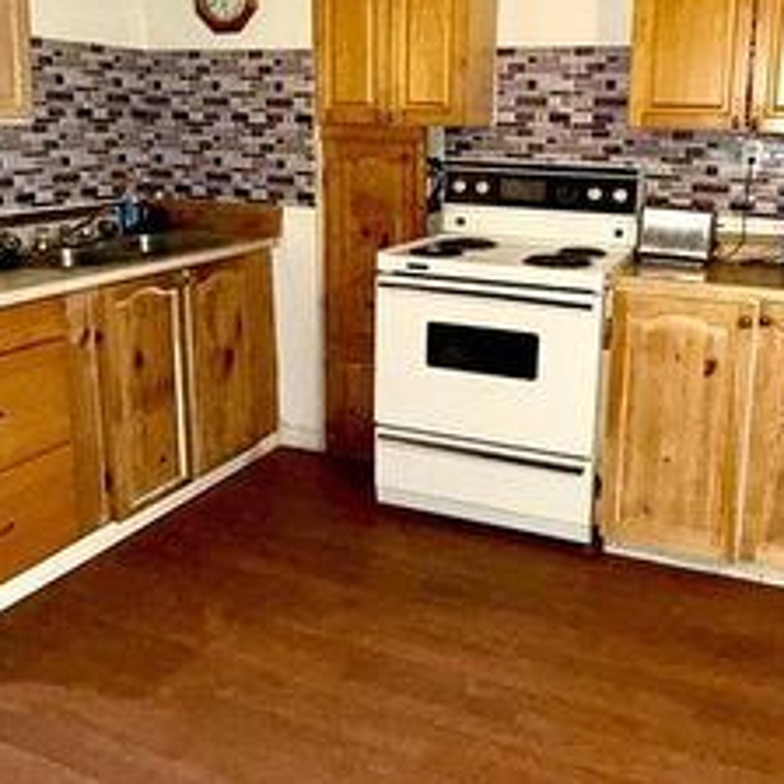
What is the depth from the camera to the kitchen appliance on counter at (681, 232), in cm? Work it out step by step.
Opposite edges: (638, 235), (715, 235)
True span across the view ≈ 27.8 cm
Span in pixels = 715 − 638 = 77 px
Focal length ≈ 940 px
Depth = focal length × true span / span in pixels = 940 × 27.8 / 77 = 339.4 cm
